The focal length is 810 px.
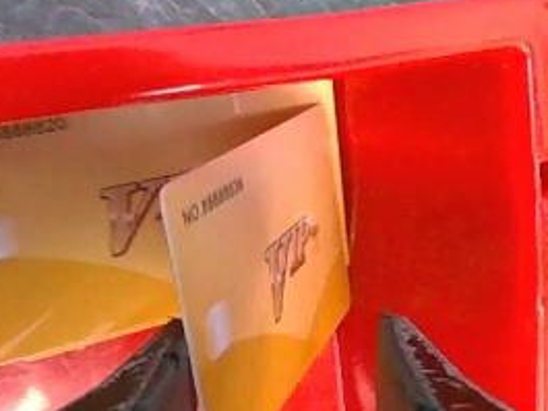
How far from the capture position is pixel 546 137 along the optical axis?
15.4 centimetres

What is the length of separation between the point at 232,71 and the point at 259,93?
0.071 metres

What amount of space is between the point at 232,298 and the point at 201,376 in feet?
0.059

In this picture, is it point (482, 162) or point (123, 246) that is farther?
point (123, 246)

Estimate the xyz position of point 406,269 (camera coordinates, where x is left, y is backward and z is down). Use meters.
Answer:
(-0.032, -0.195, 0.016)

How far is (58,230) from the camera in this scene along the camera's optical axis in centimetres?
17.6

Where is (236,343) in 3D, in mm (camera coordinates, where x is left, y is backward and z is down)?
(7, -148, 25)

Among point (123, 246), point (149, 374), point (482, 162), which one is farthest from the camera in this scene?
point (123, 246)

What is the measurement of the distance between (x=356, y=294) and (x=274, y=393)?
61 mm

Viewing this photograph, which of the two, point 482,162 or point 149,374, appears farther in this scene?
point 482,162

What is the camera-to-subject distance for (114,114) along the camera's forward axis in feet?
0.584

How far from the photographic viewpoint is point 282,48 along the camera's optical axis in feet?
0.414

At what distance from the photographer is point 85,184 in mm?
177

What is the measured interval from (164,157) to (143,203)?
0.011m

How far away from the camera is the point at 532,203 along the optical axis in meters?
0.155

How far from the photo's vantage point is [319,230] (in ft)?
0.636

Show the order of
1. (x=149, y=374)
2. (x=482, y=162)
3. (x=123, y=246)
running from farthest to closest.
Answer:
(x=123, y=246), (x=482, y=162), (x=149, y=374)

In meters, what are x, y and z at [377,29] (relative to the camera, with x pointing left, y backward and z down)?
(-0.017, -0.134, -0.029)

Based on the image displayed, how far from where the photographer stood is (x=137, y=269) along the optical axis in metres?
0.186

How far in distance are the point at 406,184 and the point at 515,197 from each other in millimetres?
35

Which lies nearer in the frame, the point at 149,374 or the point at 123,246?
the point at 149,374

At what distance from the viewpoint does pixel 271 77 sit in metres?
0.126
